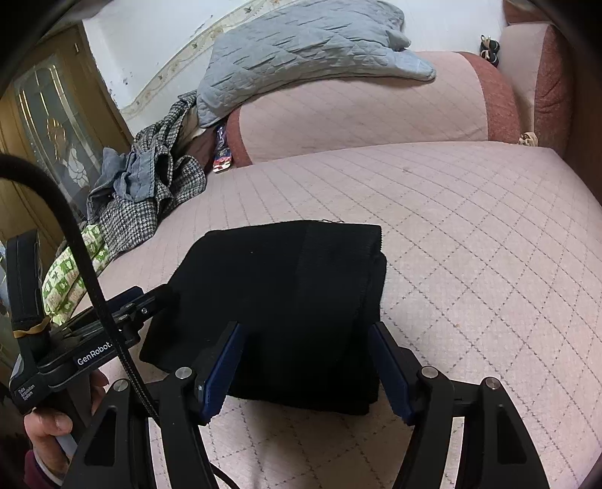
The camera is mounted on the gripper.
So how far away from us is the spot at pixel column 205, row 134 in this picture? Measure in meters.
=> 0.601 meters, roughly.
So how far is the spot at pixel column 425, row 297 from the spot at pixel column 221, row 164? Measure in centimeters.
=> Best guess: 67.2 centimeters.
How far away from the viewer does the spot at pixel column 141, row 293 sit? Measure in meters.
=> Its depth is about 0.210 meters.
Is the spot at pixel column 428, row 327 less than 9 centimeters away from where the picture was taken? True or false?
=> false
